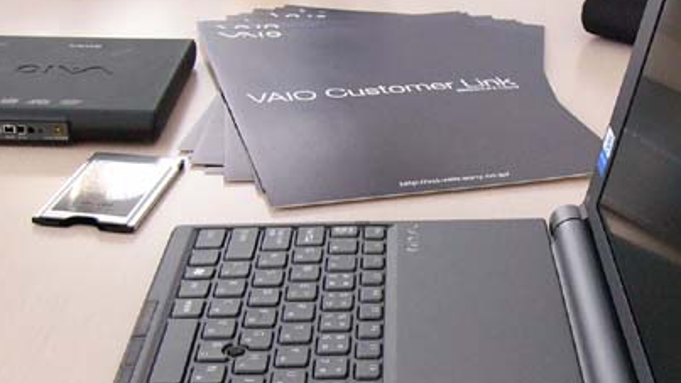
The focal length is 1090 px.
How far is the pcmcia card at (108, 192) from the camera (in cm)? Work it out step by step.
Edge pixels: (32, 219), (184, 160)
Actual size ≈ 8.8 cm
Size in pixels = √((184 − 32)² + (219 − 160)²) = 163 px
Depth = focal length × actual size ÷ size in pixels = 1090 × 8.8 ÷ 163 = 58.8 cm
